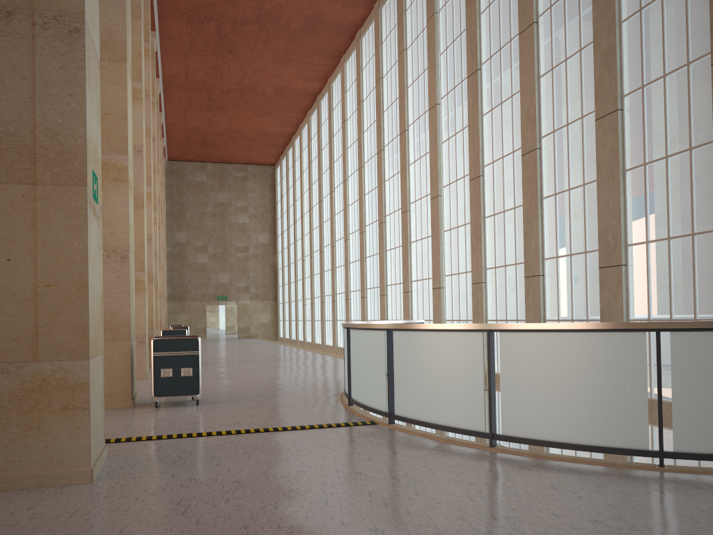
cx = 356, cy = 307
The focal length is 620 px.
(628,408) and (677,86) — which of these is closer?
(628,408)

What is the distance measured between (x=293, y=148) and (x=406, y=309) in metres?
29.7

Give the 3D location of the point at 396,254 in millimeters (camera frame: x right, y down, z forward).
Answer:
(1848, -2459, 28443)

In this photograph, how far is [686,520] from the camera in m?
5.57

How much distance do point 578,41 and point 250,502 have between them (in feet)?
46.5

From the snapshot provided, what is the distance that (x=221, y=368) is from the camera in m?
24.2

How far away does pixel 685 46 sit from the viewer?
1218 cm

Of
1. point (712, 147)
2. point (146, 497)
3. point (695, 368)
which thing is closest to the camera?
point (146, 497)

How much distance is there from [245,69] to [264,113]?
323 inches

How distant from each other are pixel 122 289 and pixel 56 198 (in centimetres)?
663

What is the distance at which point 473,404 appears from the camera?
8973 mm

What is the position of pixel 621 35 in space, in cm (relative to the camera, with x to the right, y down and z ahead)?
(597, -612, 1387)

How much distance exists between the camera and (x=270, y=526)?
562cm

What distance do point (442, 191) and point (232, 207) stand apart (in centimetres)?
4111

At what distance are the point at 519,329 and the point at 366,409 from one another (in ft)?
13.6

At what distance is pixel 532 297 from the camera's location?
56.8 ft

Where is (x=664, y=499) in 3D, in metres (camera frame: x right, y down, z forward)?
(3.11, 1.93, 6.22)

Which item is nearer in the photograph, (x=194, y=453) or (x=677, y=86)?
(x=194, y=453)

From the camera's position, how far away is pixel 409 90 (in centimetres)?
2653

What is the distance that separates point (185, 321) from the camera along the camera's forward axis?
59610 millimetres

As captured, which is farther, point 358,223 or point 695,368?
point 358,223

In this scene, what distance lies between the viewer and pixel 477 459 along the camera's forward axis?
8.09m

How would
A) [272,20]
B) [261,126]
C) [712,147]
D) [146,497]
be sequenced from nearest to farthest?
[146,497] < [712,147] < [272,20] < [261,126]
